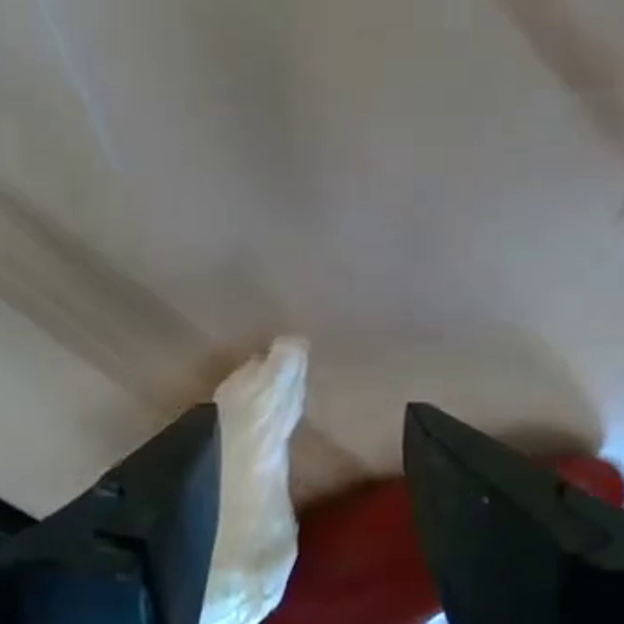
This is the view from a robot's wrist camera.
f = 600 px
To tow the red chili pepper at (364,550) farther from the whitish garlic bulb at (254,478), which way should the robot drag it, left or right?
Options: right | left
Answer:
right
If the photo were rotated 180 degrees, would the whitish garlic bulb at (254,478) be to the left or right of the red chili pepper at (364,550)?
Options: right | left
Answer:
right
